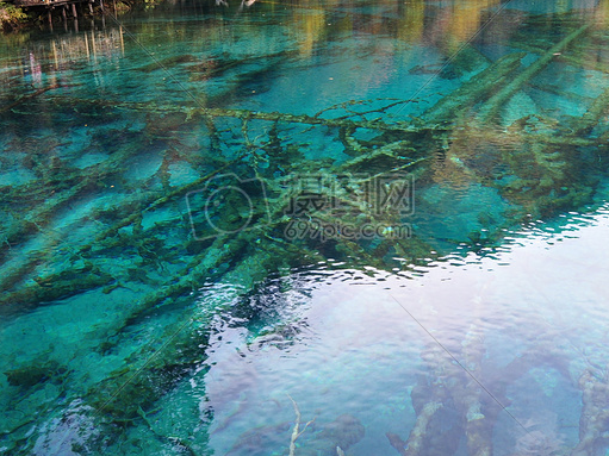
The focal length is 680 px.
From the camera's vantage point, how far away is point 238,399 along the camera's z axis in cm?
510

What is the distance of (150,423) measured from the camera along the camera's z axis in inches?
193

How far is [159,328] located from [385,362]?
79.4 inches

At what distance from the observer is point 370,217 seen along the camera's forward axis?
7.78 m

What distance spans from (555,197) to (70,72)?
12.2 metres

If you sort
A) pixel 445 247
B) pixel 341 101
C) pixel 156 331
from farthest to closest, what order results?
pixel 341 101 > pixel 445 247 > pixel 156 331

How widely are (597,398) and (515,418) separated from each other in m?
0.66

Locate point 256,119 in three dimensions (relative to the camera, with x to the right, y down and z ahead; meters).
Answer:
(-0.83, -1.89, 11.76)

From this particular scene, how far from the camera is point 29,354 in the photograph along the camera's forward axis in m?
5.72

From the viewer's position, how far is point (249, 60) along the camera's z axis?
1660 centimetres

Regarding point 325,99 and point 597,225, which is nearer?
point 597,225

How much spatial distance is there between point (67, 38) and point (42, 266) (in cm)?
1622

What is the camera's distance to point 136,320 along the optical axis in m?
6.13

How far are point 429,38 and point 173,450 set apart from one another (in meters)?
15.5

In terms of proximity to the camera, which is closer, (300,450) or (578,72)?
(300,450)

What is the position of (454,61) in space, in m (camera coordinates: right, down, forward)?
(3.37, -3.75, 15.15)

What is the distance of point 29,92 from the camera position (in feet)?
46.6

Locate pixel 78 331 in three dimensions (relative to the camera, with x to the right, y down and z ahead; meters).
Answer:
(-2.00, 0.91, 6.03)

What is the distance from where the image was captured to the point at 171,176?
31.0 feet

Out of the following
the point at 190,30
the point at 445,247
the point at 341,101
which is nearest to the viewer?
the point at 445,247

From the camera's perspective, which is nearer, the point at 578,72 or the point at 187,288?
the point at 187,288

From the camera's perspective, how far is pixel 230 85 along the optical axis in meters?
14.3

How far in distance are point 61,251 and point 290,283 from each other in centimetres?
265
